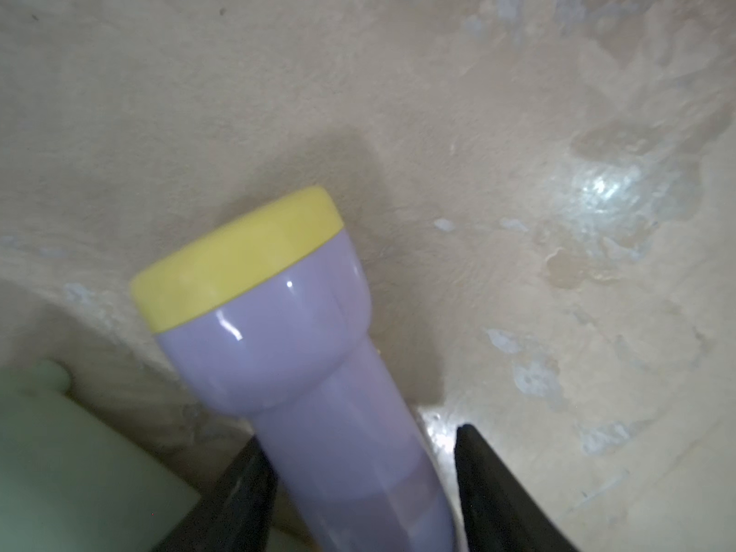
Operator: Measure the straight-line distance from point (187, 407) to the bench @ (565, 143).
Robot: 14.2 cm.
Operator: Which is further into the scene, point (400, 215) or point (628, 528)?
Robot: Point (628, 528).
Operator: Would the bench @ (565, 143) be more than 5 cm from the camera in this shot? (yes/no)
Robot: Yes.
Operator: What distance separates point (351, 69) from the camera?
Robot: 8.6 cm.
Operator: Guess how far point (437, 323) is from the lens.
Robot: 10.1 cm.
